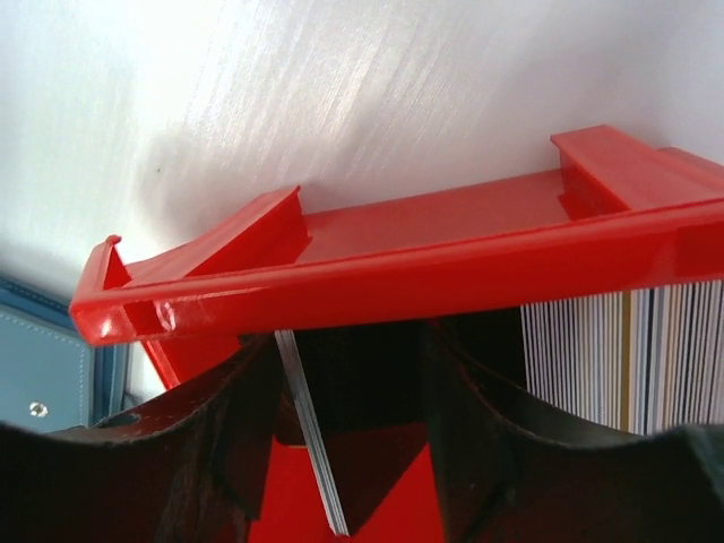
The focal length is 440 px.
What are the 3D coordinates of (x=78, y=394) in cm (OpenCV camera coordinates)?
(-12.3, 5.2, 19.0)

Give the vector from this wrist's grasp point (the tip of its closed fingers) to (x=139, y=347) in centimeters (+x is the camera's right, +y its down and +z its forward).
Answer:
(-9.4, 1.2, 4.5)

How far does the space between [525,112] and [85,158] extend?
0.15m

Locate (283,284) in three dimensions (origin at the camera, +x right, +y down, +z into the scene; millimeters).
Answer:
(-13, 2, 75)

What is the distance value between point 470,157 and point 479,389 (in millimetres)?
72

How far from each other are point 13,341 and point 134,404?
0.06 meters

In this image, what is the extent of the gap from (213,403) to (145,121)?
11.0 cm

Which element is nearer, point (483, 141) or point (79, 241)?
point (483, 141)

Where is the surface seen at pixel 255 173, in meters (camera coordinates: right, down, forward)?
(-0.036, -0.034, 0.148)

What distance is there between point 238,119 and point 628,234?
0.392ft

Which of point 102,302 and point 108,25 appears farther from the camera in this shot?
point 108,25

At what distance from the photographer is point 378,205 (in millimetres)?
141

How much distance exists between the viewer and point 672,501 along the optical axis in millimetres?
36

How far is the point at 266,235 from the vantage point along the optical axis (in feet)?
0.41

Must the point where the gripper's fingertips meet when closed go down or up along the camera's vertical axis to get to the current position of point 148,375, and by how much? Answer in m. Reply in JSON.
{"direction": "down", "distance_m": 0.025}

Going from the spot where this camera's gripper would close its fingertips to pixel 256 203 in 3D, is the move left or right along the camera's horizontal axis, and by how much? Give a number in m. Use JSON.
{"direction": "left", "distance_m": 0.030}

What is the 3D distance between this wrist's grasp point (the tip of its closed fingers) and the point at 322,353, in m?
0.03

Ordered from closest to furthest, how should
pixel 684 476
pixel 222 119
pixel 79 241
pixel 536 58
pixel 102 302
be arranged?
pixel 684 476 < pixel 102 302 < pixel 536 58 < pixel 222 119 < pixel 79 241

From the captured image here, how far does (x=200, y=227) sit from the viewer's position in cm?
16.1

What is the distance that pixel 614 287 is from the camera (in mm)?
65

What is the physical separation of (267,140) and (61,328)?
0.12 meters

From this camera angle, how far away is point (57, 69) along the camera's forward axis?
146 millimetres

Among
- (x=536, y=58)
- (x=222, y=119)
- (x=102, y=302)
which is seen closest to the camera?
(x=102, y=302)

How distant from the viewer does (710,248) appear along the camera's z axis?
0.06 m

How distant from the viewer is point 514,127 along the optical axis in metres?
0.13

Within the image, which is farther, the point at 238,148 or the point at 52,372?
the point at 52,372

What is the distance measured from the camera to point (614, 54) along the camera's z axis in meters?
0.11
